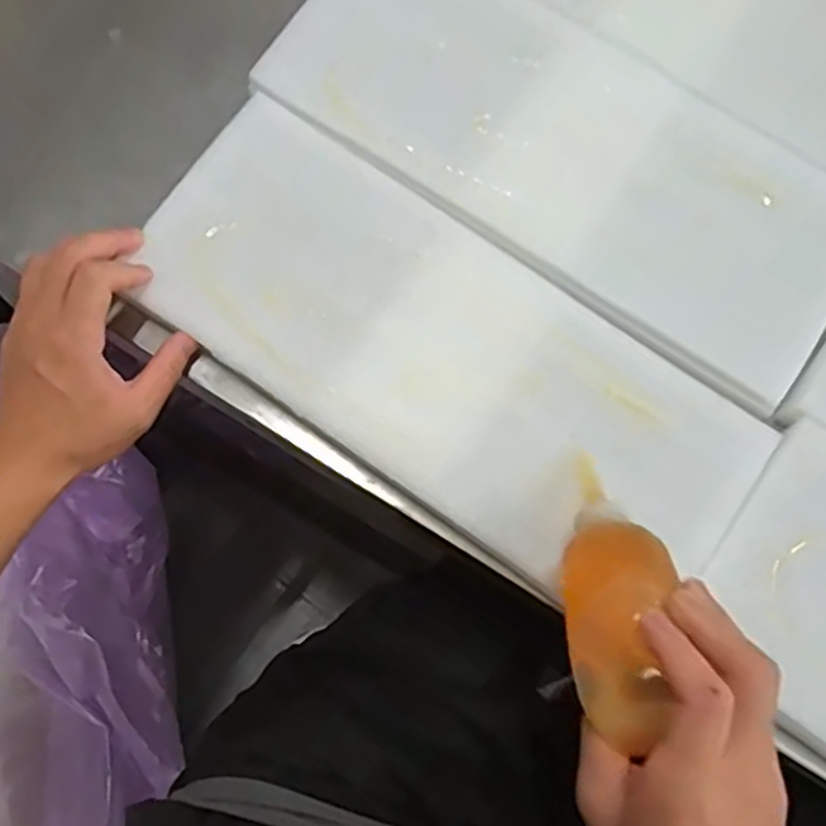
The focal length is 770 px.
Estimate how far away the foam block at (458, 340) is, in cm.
46.6
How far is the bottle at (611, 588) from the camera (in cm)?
38.1
